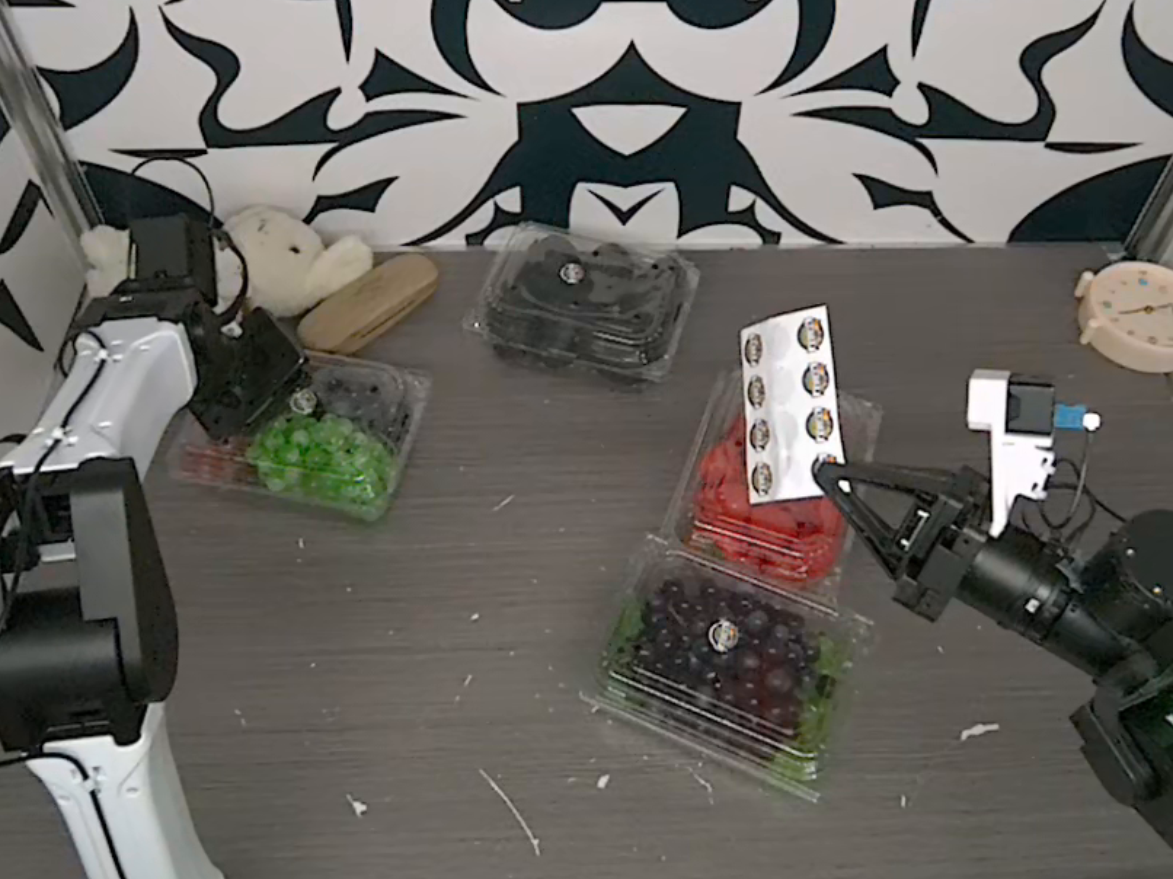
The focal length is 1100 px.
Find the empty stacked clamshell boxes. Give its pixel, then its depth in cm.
(558, 288), 109.0 cm
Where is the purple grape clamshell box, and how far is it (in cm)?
(756, 677), 84.2 cm
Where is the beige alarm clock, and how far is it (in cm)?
(1134, 315), 114.0 cm
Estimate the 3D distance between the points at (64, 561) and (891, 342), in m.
0.49
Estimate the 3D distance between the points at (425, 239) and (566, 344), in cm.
27.0
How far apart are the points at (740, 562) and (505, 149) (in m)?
0.52
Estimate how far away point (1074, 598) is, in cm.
61.6
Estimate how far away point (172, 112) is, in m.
1.13
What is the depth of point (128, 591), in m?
0.53
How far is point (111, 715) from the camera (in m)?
0.54
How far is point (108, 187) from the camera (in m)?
1.20
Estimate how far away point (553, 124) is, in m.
1.15
